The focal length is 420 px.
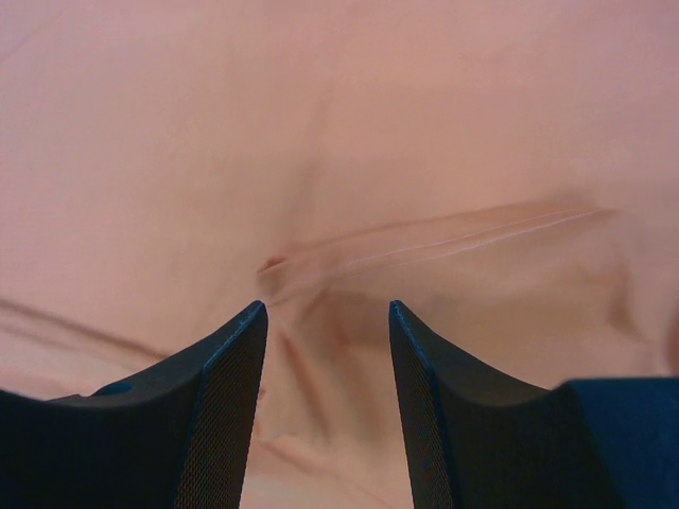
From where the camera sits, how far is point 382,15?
17.6 cm

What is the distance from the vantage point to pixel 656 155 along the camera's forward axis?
16.1 cm

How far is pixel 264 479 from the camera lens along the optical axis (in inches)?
8.51

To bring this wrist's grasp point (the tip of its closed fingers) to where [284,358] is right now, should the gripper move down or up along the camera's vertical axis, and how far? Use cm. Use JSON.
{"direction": "down", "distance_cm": 3.0}

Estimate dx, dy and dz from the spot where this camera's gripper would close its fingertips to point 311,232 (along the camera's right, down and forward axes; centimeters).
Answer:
(-0.8, -3.1, 4.5)

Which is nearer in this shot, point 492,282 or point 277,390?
point 492,282

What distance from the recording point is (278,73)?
189mm

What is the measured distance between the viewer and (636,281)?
168 millimetres

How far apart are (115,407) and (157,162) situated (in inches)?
6.93

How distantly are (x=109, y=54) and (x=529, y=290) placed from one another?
0.229 meters

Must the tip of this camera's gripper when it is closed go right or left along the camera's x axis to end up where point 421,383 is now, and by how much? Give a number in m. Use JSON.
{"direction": "right", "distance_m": 0.023}

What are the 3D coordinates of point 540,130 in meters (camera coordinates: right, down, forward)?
(0.081, -0.051, 0.169)

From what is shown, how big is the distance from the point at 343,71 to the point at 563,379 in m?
0.164

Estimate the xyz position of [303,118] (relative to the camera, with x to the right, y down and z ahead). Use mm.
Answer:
(-17, -63, 189)

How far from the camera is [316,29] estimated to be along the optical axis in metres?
0.183

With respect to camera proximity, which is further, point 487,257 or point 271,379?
point 271,379

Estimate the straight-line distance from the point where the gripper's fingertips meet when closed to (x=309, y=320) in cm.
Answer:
5.2

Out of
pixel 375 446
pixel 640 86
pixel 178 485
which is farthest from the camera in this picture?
pixel 375 446

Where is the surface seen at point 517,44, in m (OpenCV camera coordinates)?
(0.071, -0.086, 0.167)

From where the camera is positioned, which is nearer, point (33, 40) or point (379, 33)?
point (379, 33)

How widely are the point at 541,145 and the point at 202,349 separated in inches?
5.93

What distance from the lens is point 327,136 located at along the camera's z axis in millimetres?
187

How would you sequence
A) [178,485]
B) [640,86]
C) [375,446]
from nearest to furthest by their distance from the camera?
[178,485], [640,86], [375,446]

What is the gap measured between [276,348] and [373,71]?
0.136 metres

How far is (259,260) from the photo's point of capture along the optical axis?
0.661ft

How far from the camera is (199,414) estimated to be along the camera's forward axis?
0.082m
